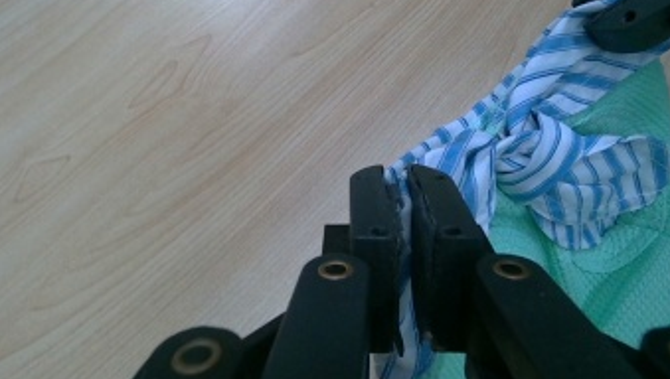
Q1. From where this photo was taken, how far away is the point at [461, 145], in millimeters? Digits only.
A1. 99

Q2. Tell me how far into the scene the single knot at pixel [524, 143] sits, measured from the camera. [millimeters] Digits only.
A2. 97

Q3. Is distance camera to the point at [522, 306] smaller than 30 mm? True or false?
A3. False.

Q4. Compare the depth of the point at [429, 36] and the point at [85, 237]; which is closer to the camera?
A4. point at [85, 237]

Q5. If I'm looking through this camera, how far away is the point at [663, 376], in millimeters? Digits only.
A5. 52

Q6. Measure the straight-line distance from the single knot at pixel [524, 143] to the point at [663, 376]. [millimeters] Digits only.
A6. 57

